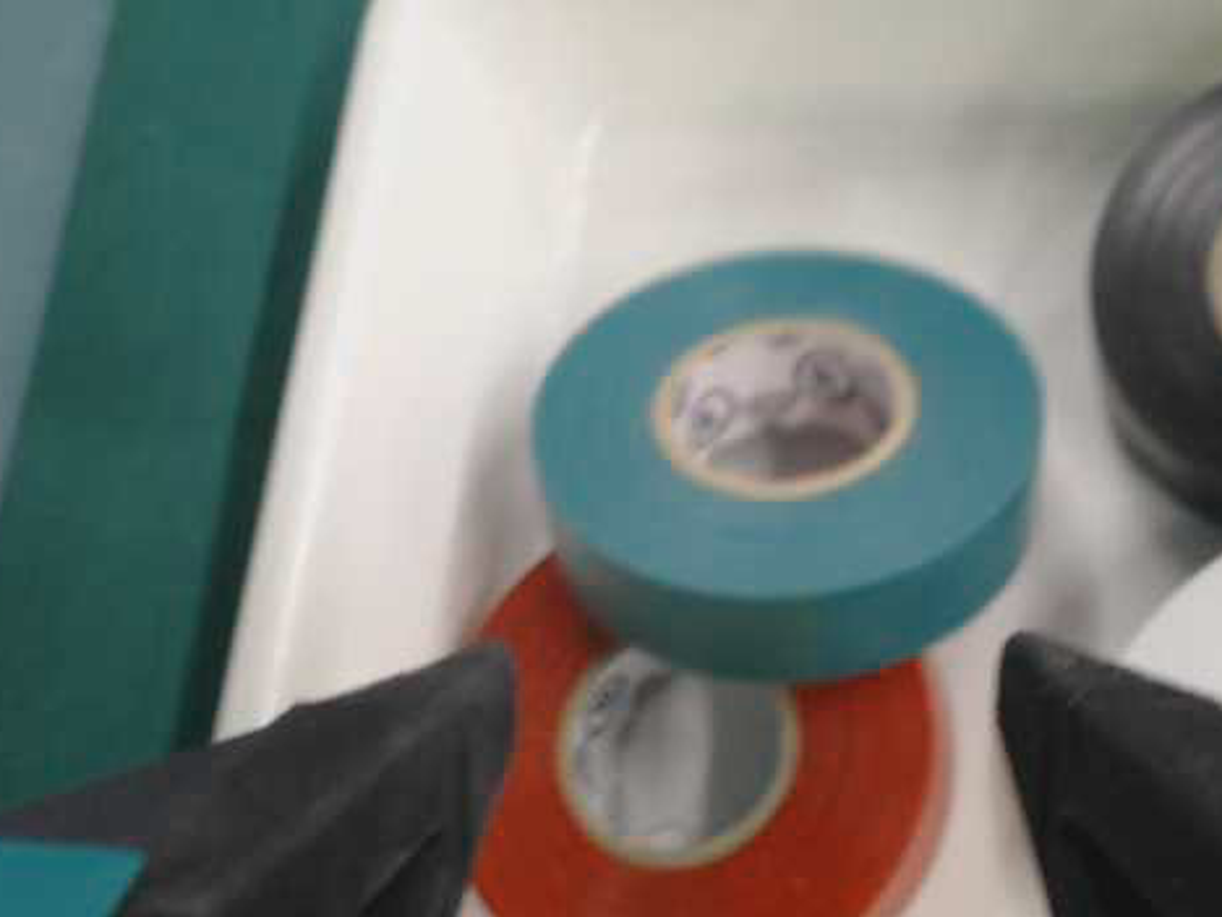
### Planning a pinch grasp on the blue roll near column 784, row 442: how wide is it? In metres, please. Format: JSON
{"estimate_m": 0.066}

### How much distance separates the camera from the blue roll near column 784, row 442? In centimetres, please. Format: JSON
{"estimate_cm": 23.1}

